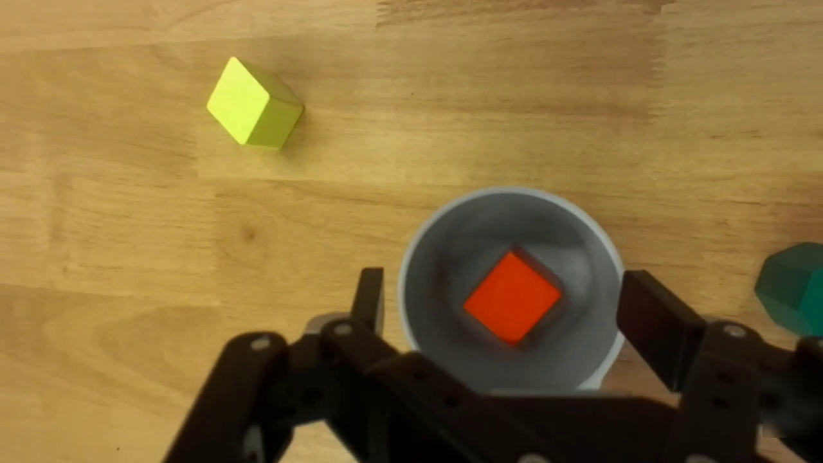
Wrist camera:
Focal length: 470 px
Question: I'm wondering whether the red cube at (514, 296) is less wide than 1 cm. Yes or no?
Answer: No.

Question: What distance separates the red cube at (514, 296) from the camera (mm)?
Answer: ~199 mm.

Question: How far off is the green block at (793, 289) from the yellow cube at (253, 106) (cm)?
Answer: ~23.9 cm.

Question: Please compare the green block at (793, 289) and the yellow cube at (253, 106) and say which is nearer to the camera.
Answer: The green block.

